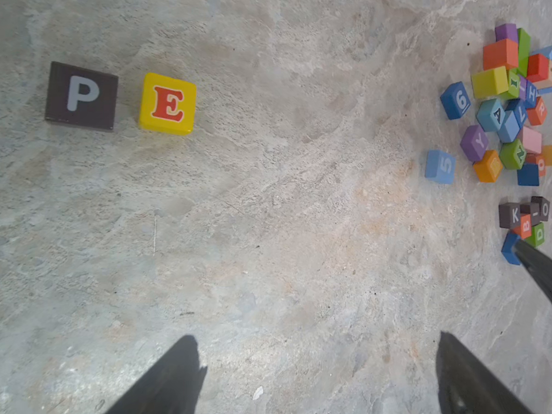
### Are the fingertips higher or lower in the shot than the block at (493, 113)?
lower

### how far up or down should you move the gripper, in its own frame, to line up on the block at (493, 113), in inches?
1.4 inches down

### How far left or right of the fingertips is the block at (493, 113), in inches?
8.6 inches right

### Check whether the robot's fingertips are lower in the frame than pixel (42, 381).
no

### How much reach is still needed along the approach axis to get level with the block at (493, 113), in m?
0.316 metres

